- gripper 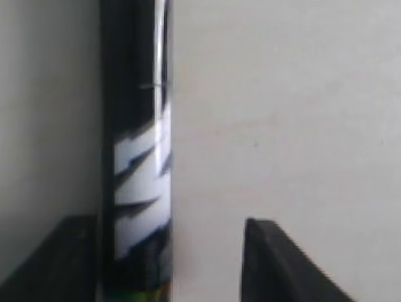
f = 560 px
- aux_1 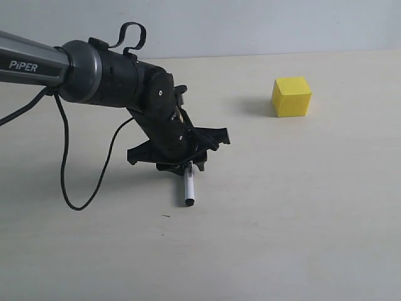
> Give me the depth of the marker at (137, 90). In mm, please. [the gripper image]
around 104mm
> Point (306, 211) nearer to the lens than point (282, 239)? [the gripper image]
nope
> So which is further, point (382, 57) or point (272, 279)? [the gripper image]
point (382, 57)
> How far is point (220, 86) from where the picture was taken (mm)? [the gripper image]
around 124mm
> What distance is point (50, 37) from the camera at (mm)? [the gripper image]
around 111mm
